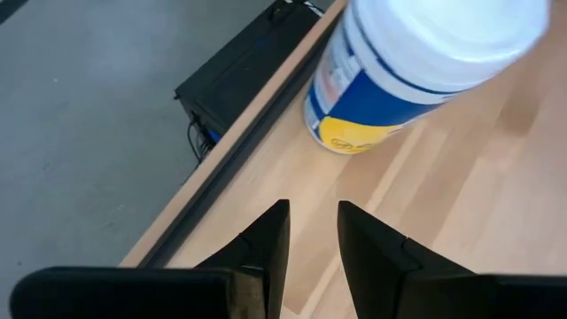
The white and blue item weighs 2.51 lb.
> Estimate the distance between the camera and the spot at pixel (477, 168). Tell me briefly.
It's roughly 37.3 centimeters from the lens.
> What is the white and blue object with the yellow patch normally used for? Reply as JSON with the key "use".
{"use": "holding and storing its contents"}
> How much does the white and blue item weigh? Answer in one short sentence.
It weighs 2.51 lb.
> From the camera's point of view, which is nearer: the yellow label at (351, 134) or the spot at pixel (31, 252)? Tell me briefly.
The yellow label at (351, 134), I think.
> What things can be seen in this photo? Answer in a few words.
A tub, a tabletop, a black box, a cable, gripper fingers and the floor.
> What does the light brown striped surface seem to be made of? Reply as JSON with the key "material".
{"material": "wood"}
